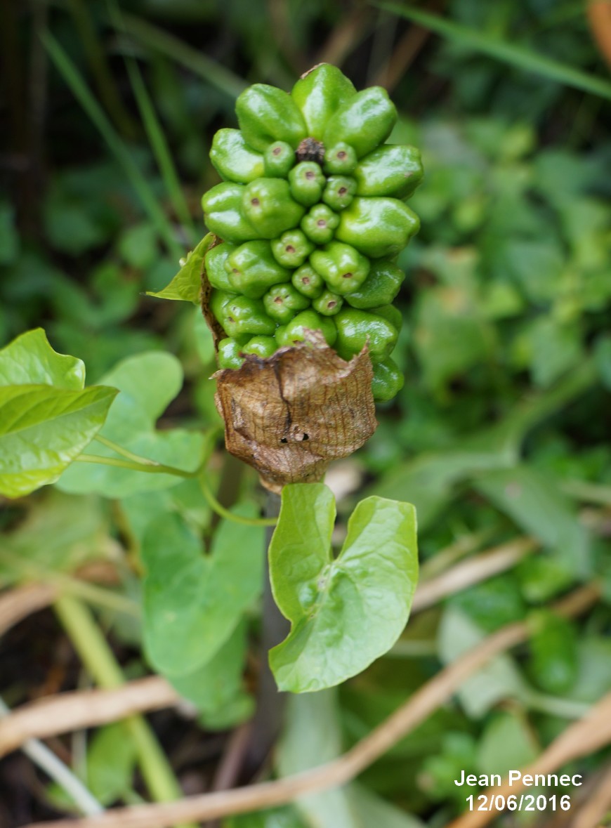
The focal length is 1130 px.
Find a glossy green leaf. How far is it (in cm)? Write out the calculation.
Location: (338, 586)
Edge pixels: (317, 689), (364, 500)
Span in pixels = √((364 - 317)² + (689 - 500)²) = 195 px
True span ≈ 3.2 cm
Depth = focal length × true span / span in pixels = 1130 × 3.2 / 195 = 18.5 cm
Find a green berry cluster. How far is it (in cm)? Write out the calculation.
Location: (311, 222)
Edge pixels: (301, 339), (314, 69)
Span in pixels = √((314 - 301)² + (339 - 69)²) = 270 px
True span ≈ 4.1 cm
Depth = focal length × true span / span in pixels = 1130 × 4.1 / 270 = 17.2 cm
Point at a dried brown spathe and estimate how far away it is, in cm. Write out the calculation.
Location: (293, 406)
Edge pixels: (201, 306), (362, 443)
Span in pixels = √((362 - 201)² + (443 - 306)²) = 211 px
True span ≈ 3.3 cm
Depth = focal length × true span / span in pixels = 1130 × 3.3 / 211 = 17.7 cm
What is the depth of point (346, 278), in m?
0.167
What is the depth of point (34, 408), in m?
0.174
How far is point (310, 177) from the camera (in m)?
0.167
